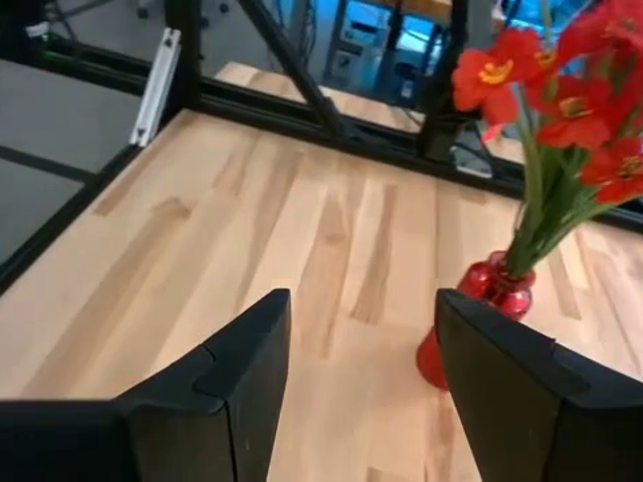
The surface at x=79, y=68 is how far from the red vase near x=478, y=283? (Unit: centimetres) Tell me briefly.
Roughly 61.6 cm.
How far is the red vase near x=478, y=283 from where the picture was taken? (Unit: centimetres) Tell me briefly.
Depth: 31.2 cm.
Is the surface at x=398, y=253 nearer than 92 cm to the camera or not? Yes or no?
Yes
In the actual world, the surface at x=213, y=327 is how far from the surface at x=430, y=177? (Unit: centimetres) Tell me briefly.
Roughly 37.6 cm in a straight line.
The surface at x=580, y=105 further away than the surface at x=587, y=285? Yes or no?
No
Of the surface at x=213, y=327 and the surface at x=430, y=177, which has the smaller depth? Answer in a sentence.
The surface at x=213, y=327 is nearer.
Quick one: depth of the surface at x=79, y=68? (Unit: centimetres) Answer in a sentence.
I'd estimate 61.7 cm.
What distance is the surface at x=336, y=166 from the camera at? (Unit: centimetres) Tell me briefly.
58.3 cm from the camera.
